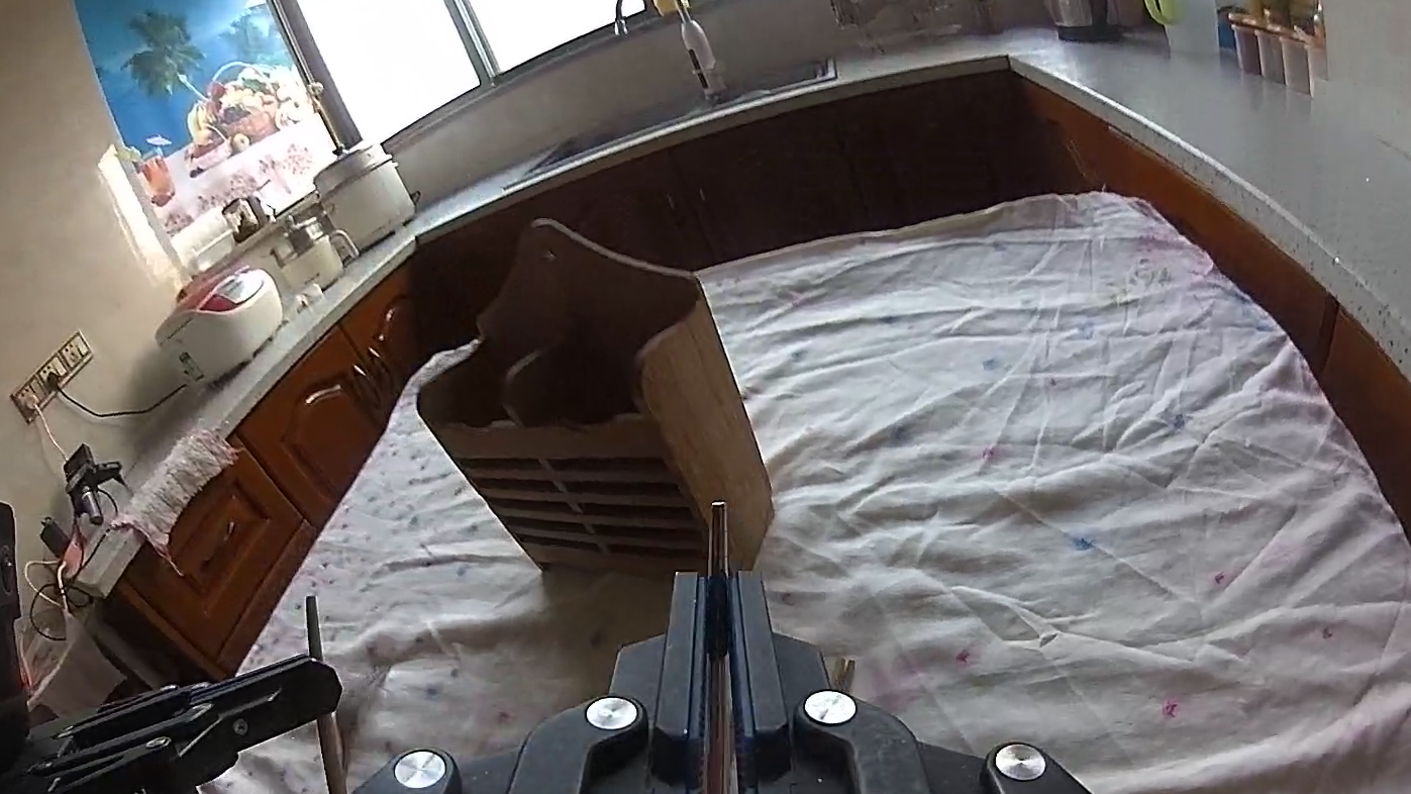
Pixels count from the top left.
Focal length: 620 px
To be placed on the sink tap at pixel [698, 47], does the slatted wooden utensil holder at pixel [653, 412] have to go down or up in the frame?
Up.
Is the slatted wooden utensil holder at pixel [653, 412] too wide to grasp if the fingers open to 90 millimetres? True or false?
True.
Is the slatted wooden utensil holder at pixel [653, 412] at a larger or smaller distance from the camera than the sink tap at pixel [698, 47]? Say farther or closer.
Closer.
